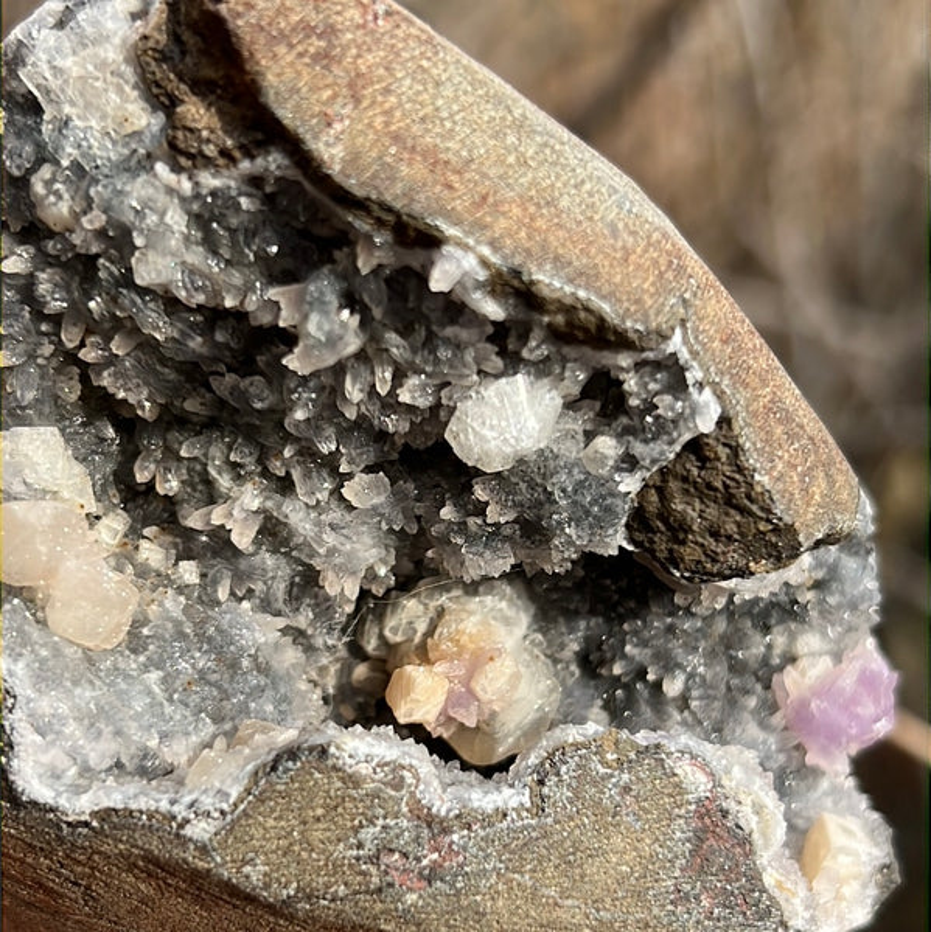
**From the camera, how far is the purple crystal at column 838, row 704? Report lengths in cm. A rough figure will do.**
15 cm

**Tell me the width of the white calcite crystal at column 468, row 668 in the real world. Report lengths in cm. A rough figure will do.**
2 cm

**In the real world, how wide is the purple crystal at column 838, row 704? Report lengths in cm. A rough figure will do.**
1 cm

